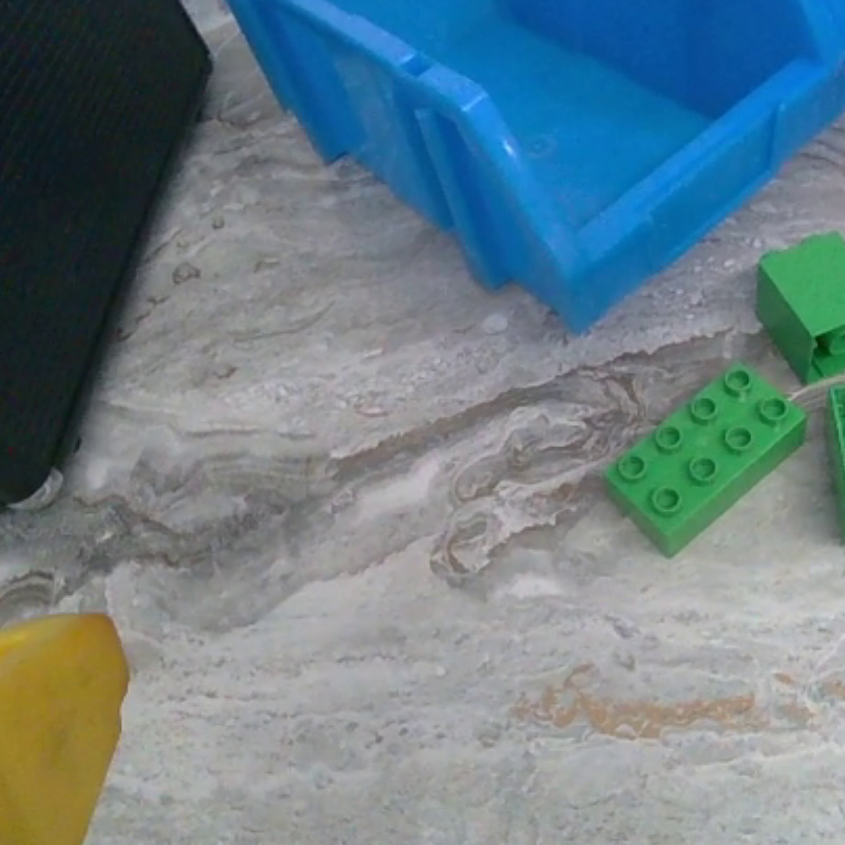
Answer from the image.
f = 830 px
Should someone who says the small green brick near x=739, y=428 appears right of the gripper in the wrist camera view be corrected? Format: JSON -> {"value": "no"}
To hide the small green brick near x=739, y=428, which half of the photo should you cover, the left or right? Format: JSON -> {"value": "right"}
